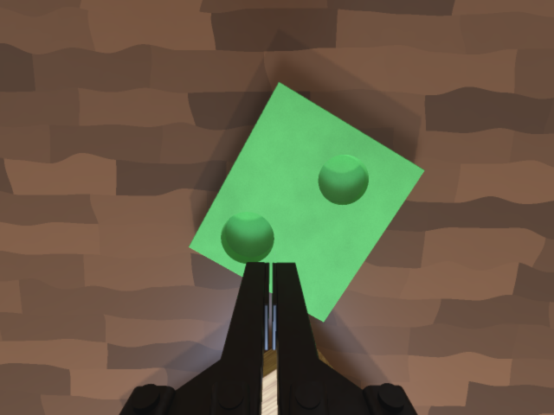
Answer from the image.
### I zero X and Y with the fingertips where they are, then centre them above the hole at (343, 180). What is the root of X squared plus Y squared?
5.9 centimeters

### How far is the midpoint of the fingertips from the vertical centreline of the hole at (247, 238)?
2.8 centimeters

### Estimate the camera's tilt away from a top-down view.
9 deg

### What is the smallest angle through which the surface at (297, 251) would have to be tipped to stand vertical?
90 deg

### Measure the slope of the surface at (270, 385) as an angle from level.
0 deg

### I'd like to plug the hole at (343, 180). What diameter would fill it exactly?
3.8 centimeters

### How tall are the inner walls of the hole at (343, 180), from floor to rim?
1.2 centimeters

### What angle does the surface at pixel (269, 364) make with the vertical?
0 deg

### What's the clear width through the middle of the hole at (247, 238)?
4.3 centimeters

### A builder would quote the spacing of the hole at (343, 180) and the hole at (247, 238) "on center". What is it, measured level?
8.7 centimeters

